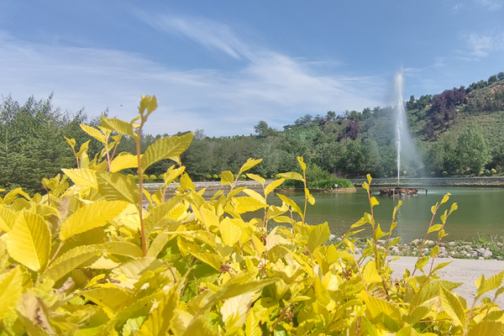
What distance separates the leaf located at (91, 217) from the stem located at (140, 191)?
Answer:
5.2 cm
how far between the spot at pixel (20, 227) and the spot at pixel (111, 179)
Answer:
9.1 cm
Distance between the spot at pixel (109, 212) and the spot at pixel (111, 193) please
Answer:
1.7 cm
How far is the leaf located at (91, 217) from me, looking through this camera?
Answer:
34.8 cm
